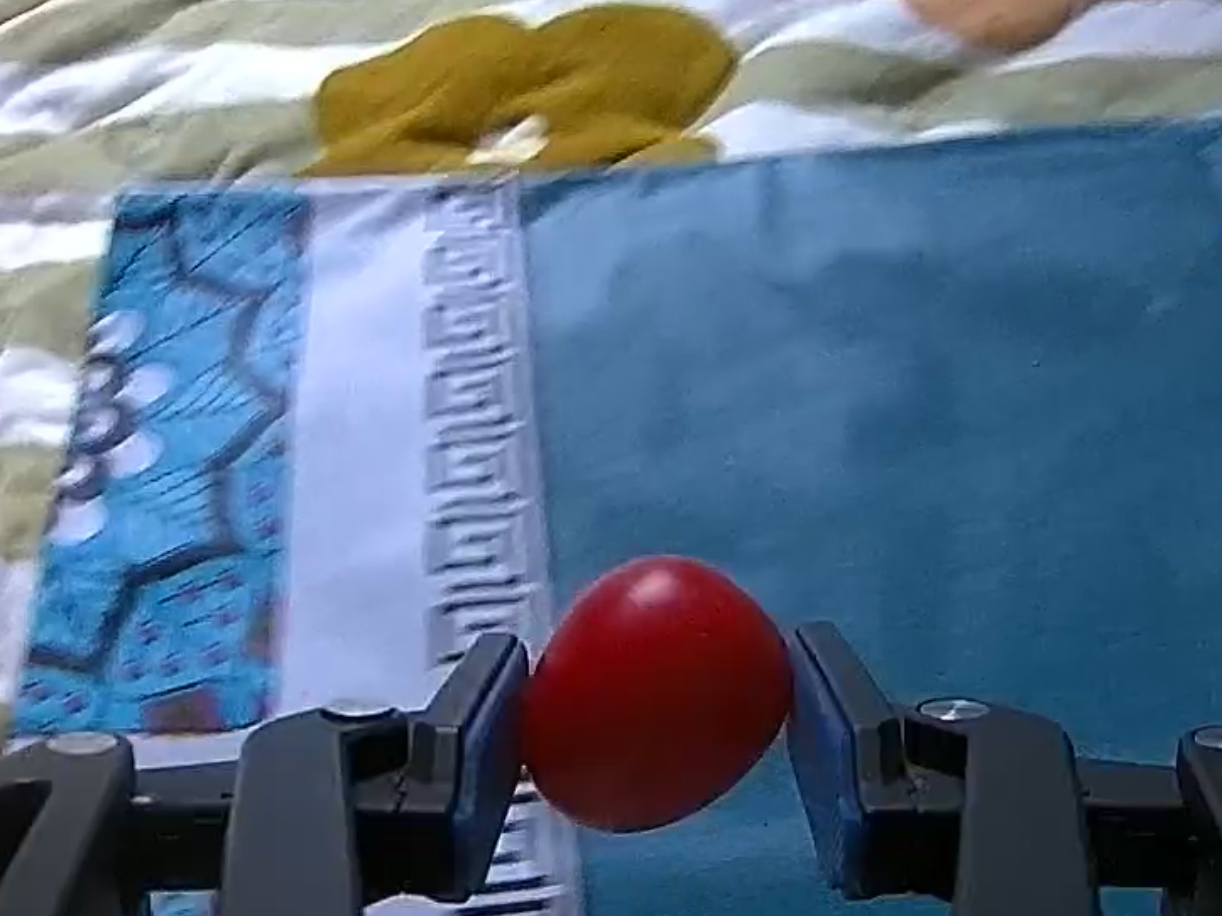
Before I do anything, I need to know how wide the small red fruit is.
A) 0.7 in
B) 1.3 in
B
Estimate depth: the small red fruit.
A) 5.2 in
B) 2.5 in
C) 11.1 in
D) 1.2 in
A
